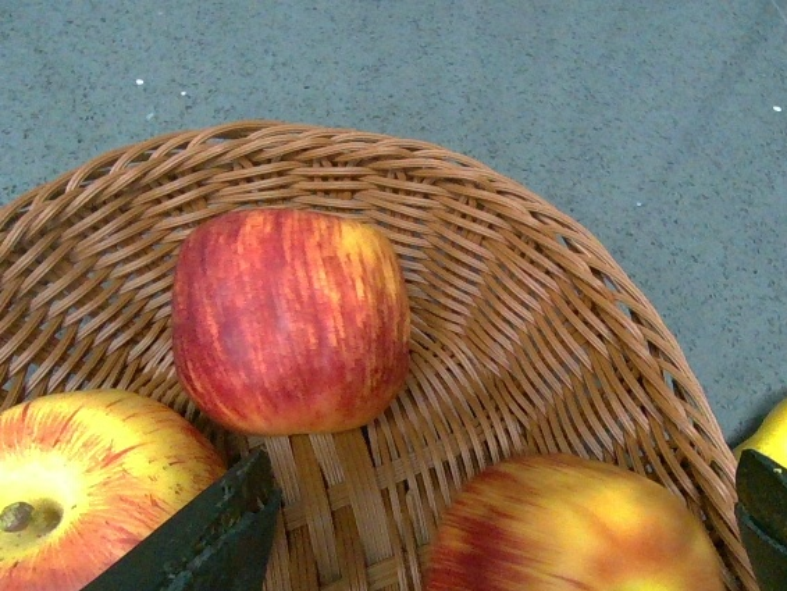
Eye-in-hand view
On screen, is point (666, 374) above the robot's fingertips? yes
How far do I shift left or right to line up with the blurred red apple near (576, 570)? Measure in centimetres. right: 1.9
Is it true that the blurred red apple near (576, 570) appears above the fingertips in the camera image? no
